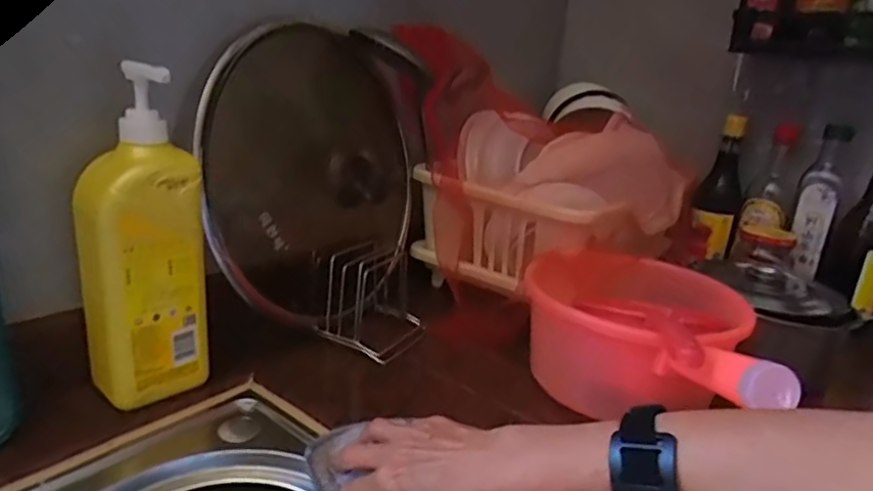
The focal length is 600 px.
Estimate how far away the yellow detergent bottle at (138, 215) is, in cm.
49.4
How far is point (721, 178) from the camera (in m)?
0.88
